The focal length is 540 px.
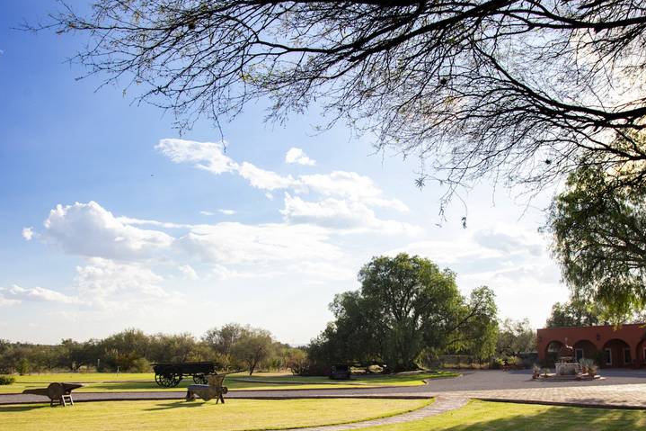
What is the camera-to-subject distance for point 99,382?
96.6 feet

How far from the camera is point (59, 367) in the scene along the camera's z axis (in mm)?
55791

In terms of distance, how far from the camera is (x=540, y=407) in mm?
14061

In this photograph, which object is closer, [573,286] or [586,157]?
[586,157]

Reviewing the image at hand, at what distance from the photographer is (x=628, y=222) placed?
18.0 meters

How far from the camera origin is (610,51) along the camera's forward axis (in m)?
6.48

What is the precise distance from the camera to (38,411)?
48.8 ft

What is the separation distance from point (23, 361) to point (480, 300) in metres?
39.3

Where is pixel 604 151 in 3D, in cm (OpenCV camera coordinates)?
(371, -84, 695)

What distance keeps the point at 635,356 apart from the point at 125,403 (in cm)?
4230

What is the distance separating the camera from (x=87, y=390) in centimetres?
2406

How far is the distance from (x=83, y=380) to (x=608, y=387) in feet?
94.6

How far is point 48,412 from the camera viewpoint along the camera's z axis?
47.9 feet

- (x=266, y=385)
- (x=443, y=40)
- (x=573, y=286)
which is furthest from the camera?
(x=266, y=385)

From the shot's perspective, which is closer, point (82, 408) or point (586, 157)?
point (586, 157)

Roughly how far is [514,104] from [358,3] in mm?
2491

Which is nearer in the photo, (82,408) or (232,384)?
(82,408)

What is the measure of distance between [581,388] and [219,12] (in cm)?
2134

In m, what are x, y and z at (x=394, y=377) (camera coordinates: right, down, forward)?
(5.12, 11.49, 37.34)

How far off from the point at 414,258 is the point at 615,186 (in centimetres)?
4188

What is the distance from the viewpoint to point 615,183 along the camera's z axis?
23.4 ft

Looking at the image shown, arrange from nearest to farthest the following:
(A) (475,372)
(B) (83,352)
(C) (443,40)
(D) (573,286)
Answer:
(C) (443,40)
(D) (573,286)
(A) (475,372)
(B) (83,352)

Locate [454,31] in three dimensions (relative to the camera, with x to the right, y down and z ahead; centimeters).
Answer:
(143, -199, 585)
